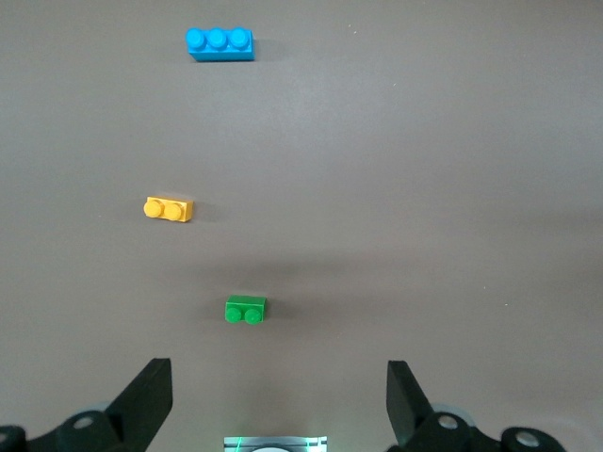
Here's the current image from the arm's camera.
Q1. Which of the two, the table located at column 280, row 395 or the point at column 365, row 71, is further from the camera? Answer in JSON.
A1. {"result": "table located at column 280, row 395"}

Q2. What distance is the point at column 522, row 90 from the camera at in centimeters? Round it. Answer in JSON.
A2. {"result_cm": 59}

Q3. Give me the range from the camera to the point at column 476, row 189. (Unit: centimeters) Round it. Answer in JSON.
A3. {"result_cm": 62}

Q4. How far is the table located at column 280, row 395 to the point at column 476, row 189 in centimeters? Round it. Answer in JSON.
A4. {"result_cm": 51}

